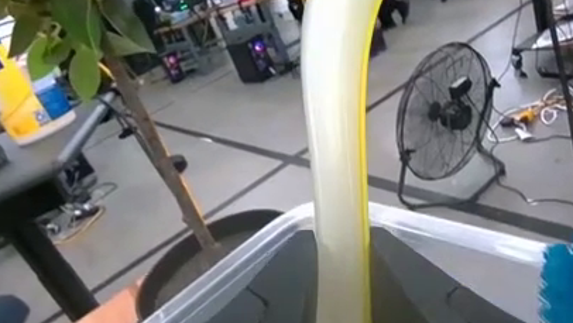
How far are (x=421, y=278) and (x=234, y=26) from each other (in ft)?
16.619

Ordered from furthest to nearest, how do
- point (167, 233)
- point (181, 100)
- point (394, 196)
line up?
point (181, 100) > point (167, 233) > point (394, 196)

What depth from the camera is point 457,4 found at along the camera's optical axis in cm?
440.3

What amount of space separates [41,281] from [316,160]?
4.177 feet

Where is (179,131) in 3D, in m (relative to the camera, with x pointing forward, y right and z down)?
(4.376, -1.006, -0.278)

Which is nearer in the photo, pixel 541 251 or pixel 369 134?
pixel 541 251

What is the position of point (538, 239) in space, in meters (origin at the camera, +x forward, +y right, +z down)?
(1.474, 0.830, 0.256)

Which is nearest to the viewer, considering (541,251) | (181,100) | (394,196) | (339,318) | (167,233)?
(339,318)

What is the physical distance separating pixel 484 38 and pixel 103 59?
11.599ft

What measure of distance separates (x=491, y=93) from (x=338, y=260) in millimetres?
1960

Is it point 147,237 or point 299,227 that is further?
point 147,237

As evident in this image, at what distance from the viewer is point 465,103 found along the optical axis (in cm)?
174.9

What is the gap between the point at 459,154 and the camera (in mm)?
1832

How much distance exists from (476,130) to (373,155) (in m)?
0.695

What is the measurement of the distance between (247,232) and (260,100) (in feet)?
13.047

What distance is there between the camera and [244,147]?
3.362 m

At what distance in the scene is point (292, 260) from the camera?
0.085m

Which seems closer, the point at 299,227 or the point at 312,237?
the point at 312,237

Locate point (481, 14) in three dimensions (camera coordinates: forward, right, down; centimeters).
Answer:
(383.3, 165.2, -123.7)

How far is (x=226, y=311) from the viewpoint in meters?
0.066

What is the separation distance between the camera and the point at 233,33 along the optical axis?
473.5 cm

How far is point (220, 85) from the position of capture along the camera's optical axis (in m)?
5.257

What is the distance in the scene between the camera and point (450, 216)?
1750mm
